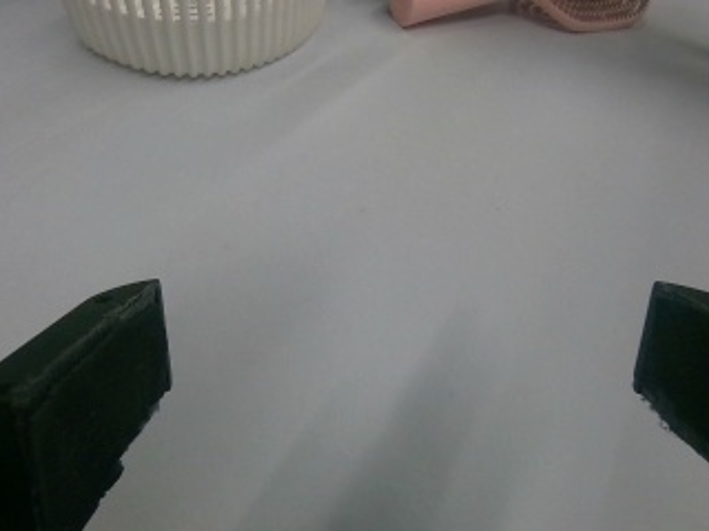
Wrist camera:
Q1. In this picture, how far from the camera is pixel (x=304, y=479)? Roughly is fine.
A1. 14 cm.

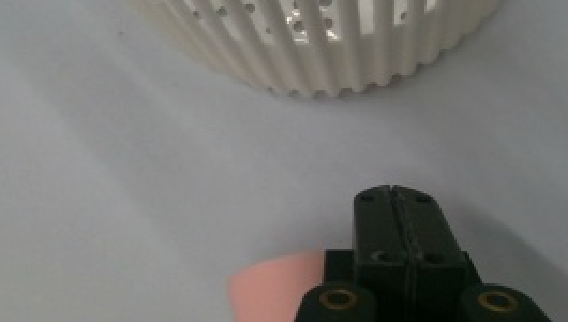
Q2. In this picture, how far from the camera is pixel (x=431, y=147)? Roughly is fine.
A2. 13 cm.

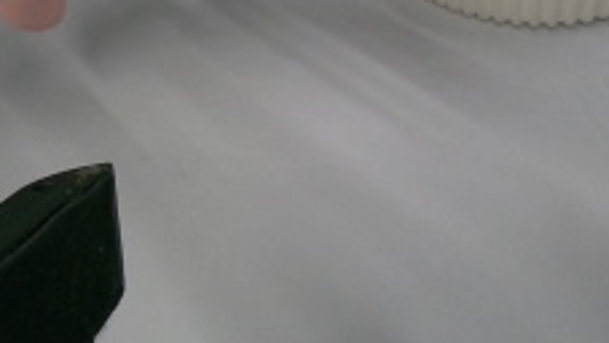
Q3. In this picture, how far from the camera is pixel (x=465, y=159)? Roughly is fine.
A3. 21 cm.

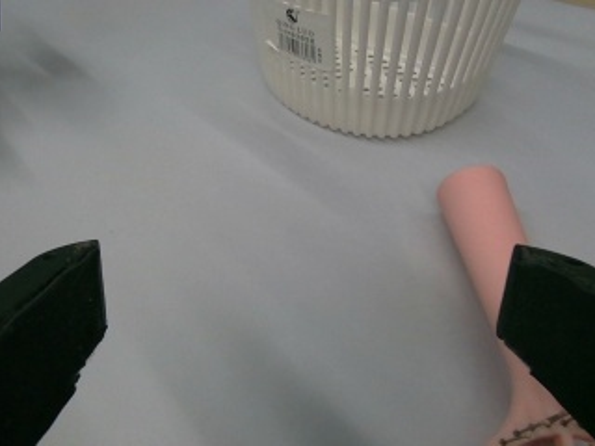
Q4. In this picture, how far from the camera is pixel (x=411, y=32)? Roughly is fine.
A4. 19 cm.

